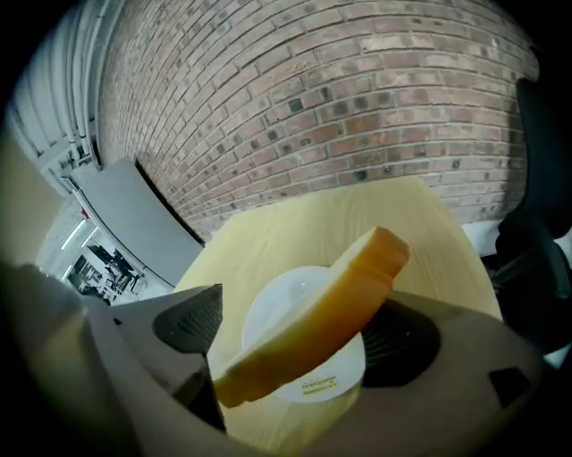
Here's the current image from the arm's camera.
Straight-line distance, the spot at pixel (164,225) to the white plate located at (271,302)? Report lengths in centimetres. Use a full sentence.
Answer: The actual distance between the spot at pixel (164,225) and the white plate located at (271,302) is close to 143.9 cm.
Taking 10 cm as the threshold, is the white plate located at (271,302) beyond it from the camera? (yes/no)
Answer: Yes.
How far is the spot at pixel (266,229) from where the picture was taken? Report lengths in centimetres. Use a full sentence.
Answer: The distance from the camera to the spot at pixel (266,229) is 35.1 cm.
